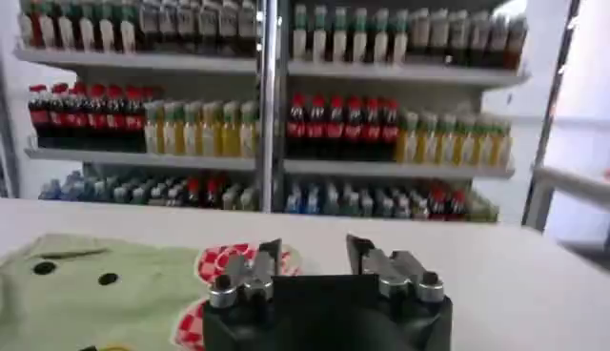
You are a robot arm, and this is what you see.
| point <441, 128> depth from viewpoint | 1195 mm |
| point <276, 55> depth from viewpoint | 1065 mm |
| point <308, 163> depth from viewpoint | 1193 mm |
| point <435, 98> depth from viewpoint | 1480 mm |
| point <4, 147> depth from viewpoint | 1793 mm |
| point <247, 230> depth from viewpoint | 441 mm |
